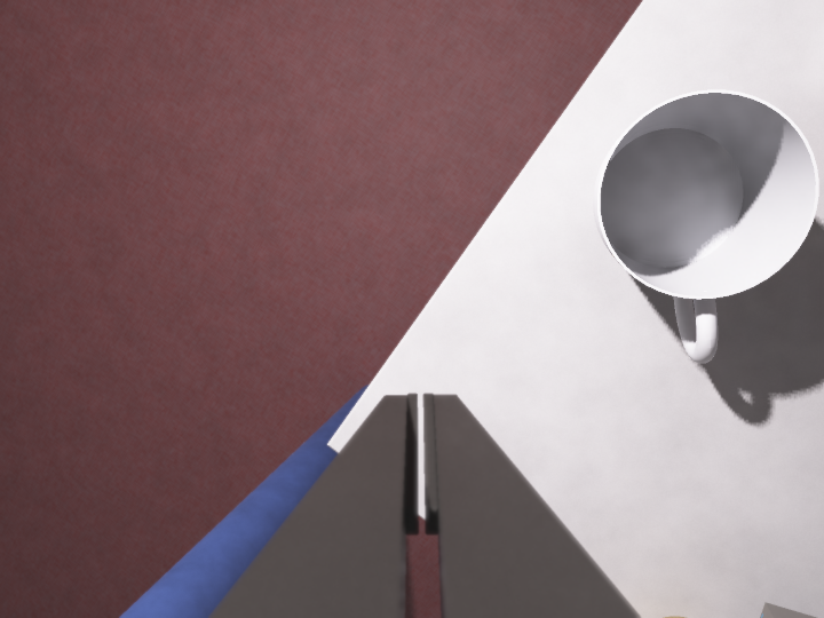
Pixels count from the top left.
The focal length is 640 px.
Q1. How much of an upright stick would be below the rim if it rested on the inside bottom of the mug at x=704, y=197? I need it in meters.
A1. 0.096 m

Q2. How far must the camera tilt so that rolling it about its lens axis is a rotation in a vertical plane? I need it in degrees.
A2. 75 degrees

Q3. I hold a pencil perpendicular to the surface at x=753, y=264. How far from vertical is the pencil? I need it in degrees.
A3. 89 degrees

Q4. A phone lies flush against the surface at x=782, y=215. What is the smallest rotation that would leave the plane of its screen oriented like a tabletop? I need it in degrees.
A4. 88 degrees

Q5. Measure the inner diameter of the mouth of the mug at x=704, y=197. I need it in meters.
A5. 0.092 m

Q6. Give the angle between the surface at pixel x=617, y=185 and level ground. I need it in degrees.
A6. 0 degrees

